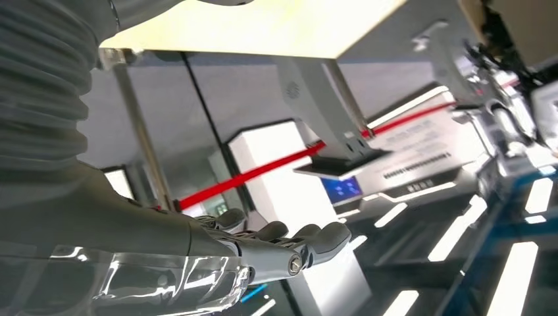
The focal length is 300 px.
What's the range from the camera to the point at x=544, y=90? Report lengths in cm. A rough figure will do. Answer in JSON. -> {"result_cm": 157}
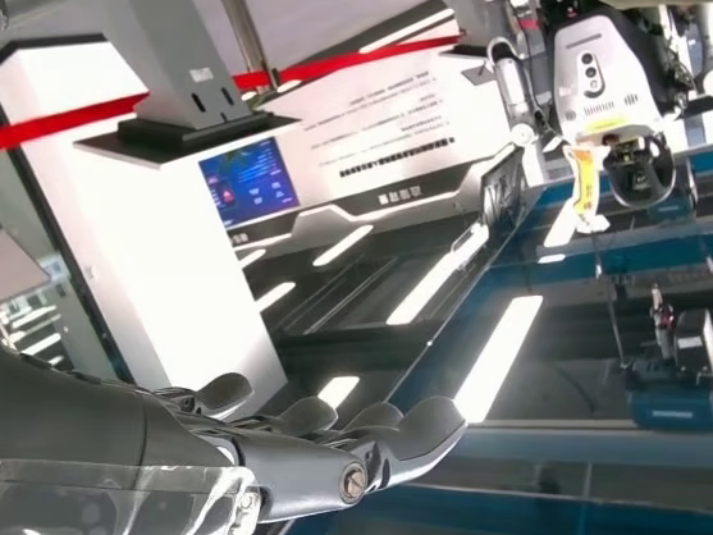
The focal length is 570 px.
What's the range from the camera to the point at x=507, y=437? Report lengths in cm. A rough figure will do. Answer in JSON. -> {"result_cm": 251}
